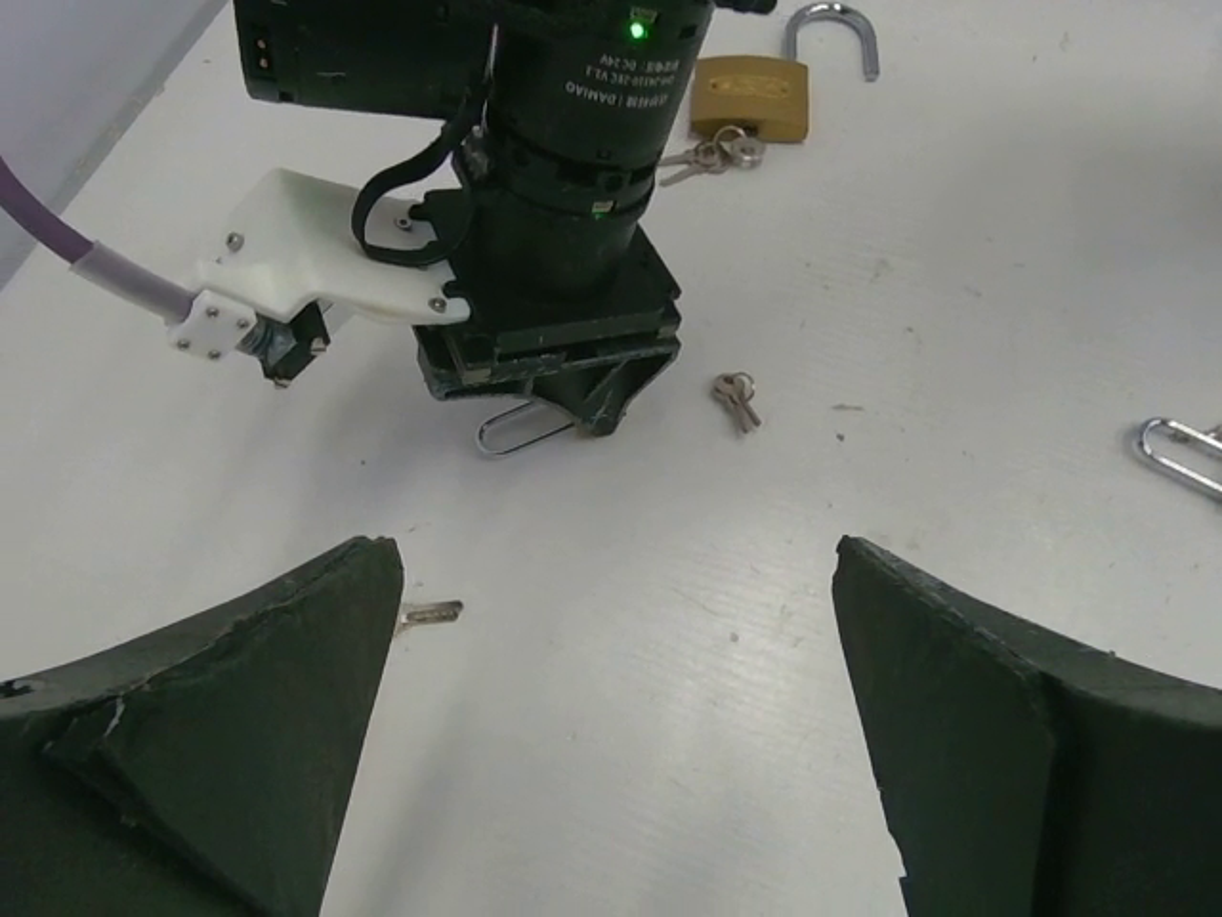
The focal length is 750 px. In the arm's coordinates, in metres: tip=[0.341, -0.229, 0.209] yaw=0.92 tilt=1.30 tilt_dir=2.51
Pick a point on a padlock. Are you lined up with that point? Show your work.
Padlock: at (757, 94)
Where the gripper would land, going straight down: (649, 687)
Offset right in the image ≈ 0.065 m
Offset up in the image ≈ 0.322 m
Image right, in the arm's axes = (cos(yaw), sin(yaw)) = (cos(0.92), sin(0.92)) = (0.606, 0.796)
Image up, in the arm's axes = (-sin(yaw), cos(yaw)) = (-0.796, 0.606)
Move = offset right * image right + offset up * image up = 0.065 * (0.606, 0.796) + 0.322 * (-0.796, 0.606) = (-0.217, 0.247) m
New position = tip + move = (0.341, -0.229) + (-0.217, 0.247) = (0.124, 0.018) m
Length of the move = sqrt((-0.217)^2 + 0.247^2) = 0.329 m
Lined up (within 0.02 m)? 0.329 >= 0.02, so no
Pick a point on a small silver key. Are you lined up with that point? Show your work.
Small silver key: at (736, 386)
Where the gripper would land, going straight down: (649, 687)
Offset right in the image ≈ 0.044 m
Offset up in the image ≈ 0.143 m
Image right, in the arm's axes = (cos(yaw), sin(yaw)) = (cos(0.92), sin(0.92)) = (0.606, 0.796)
Image up, in the arm's axes = (-sin(yaw), cos(yaw)) = (-0.796, 0.606)
Move = offset right * image right + offset up * image up = 0.044 * (0.606, 0.796) + 0.143 * (-0.796, 0.606) = (-0.087, 0.122) m
New position = tip + move = (0.341, -0.229) + (-0.087, 0.122) = (0.254, -0.107) m
Length of the move = sqrt((-0.087)^2 + 0.122^2) = 0.150 m
Lined up (within 0.02 m)? 0.150 >= 0.02, so no
